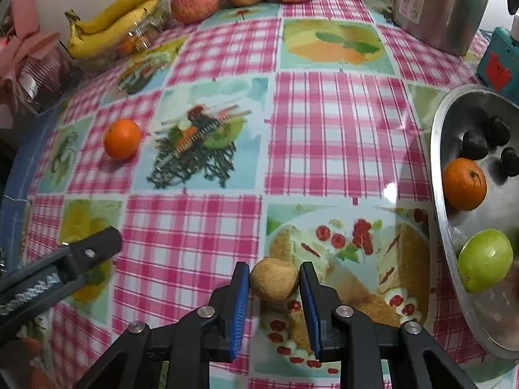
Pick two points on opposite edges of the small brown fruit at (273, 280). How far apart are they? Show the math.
Physical span ≈ 2.4 cm
Edges: (270, 302), (277, 258)
Apparent span = √((277 − 270)² + (302 − 258)²) = 45 px
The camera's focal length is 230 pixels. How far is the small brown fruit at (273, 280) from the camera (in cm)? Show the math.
Distance from the camera = focal length × physical span ÷ apparent span = 230 × 2.4 ÷ 45 = 12.3 cm
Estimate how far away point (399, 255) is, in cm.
13.1
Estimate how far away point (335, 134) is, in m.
0.161
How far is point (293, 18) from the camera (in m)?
0.217
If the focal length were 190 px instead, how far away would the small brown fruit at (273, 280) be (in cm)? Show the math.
Distance from the camera = focal length × physical span ÷ apparent span = 190 × 2.4 ÷ 45 = 10.1 cm
